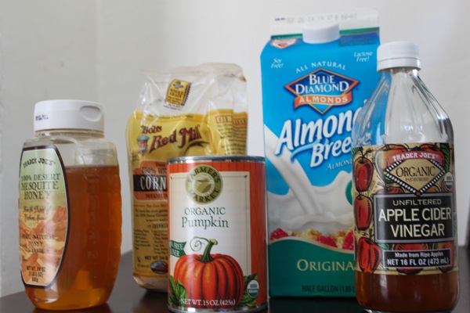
> What length does the honey bottle at 69,208 have?
6.5 inches
> Give me the width of the cornmeal bag, please.
4.1 inches
> Could you tell me the width of the honey bottle at 69,208?
3.2 inches
> Need to know how long the cornmeal bag is before moving on.
7.7 inches
> Can u tell how long the almond breeze carton at 315,146 is
9.0 inches
